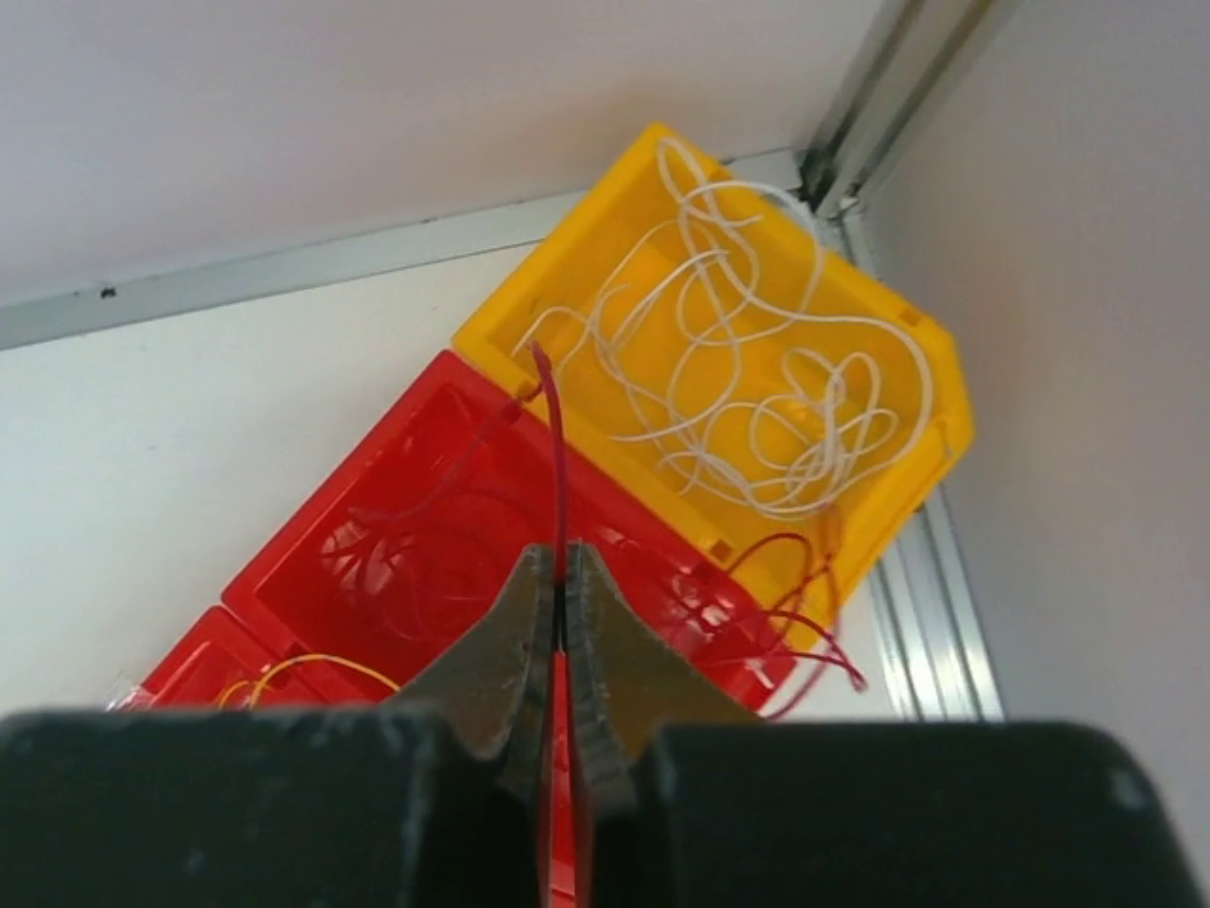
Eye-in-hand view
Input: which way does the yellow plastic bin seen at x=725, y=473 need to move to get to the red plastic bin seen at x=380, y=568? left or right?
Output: left
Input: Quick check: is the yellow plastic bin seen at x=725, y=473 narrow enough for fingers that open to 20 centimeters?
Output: yes
